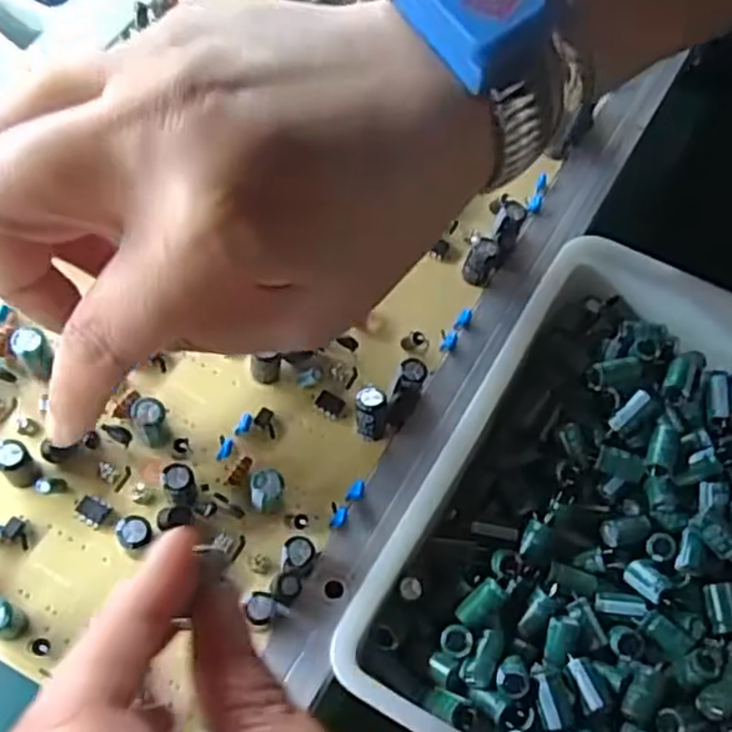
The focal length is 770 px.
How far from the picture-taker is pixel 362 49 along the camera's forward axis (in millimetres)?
212

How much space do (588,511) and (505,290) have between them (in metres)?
0.090

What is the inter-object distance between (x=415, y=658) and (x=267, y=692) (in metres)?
0.104

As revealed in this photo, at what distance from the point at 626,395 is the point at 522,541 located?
71 mm

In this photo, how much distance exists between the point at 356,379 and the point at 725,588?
149mm

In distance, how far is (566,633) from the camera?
24.5 cm

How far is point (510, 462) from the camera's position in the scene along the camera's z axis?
28.3 centimetres

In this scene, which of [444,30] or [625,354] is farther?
[625,354]

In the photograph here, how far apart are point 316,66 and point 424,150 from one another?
0.109 feet

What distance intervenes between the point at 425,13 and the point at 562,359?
5.36 inches

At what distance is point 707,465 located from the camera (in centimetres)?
27.6

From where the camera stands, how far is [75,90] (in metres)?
0.193

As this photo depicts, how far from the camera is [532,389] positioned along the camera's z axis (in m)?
0.294

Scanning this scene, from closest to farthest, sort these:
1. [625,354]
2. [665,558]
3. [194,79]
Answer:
[194,79] → [665,558] → [625,354]

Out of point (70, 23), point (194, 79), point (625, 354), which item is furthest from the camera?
point (70, 23)

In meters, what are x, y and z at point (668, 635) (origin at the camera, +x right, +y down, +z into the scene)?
(0.102, 0.092, 0.246)

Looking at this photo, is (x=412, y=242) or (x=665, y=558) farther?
(x=665, y=558)

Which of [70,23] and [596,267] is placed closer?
[596,267]

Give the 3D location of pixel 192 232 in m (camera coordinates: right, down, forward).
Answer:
(-0.039, -0.028, 0.184)

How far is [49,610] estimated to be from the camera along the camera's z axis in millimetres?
225

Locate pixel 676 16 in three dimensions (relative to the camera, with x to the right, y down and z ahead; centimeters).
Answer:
(9.6, -10.4, 25.6)

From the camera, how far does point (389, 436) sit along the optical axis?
26.7 centimetres

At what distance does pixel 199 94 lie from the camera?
0.617 feet
